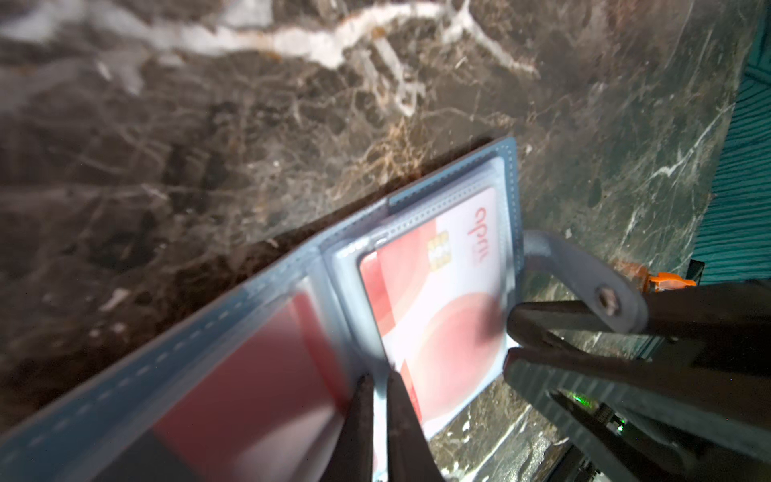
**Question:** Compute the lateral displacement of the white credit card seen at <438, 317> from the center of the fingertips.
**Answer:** Should be 2.2 cm to the right.

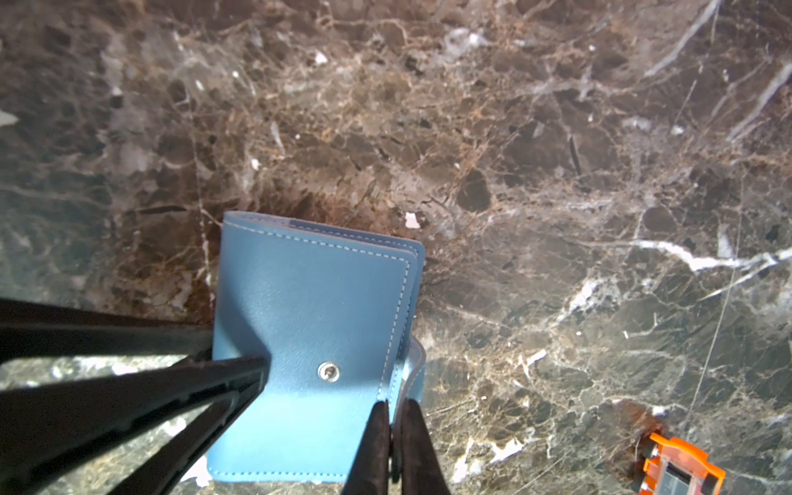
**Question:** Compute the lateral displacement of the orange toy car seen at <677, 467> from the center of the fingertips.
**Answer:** Should be 16.0 cm to the right.

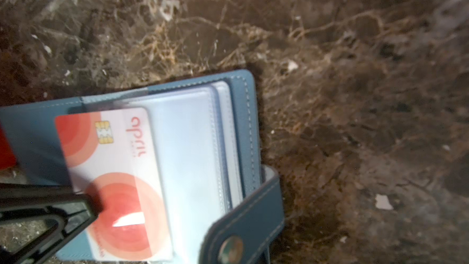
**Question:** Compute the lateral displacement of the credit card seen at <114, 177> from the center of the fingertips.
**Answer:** Should be 7.4 cm to the left.

